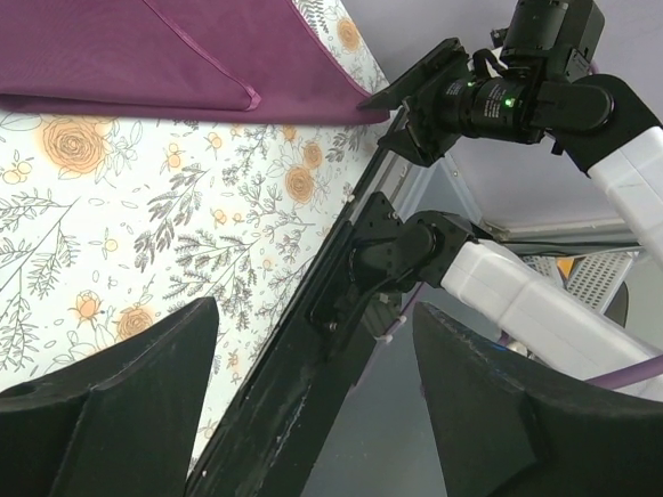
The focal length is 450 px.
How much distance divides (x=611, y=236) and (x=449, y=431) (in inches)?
26.72

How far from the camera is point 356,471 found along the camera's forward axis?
51.0cm

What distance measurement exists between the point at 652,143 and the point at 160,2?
39.5 centimetres

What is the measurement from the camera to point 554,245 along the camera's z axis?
726 mm

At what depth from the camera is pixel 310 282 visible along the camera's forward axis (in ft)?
1.557

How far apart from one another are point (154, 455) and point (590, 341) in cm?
34.3

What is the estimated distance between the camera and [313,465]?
1.511 ft

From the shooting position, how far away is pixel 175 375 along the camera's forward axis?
0.106m

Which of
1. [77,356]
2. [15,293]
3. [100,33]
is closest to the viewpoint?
[15,293]

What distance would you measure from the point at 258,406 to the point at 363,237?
0.733 feet

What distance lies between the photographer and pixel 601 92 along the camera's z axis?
331mm

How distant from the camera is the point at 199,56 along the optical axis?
390 millimetres

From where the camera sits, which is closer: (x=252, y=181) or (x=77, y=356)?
(x=77, y=356)

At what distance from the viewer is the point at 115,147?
0.337m

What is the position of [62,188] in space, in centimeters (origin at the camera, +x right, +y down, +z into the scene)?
(-19.0, -4.2, 30.8)

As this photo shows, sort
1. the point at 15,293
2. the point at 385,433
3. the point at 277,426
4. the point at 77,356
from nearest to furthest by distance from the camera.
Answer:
the point at 15,293 → the point at 77,356 → the point at 277,426 → the point at 385,433

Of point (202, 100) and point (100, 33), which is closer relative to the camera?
point (100, 33)

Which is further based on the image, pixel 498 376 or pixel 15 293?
pixel 15 293

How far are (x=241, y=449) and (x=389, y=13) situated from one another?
0.543 m

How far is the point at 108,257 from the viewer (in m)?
0.328

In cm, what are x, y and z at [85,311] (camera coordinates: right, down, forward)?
(-17.7, 4.5, 31.3)

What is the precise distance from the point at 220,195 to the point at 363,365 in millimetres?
263

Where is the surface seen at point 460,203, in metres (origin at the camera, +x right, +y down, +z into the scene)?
(0.208, -0.072, 0.729)
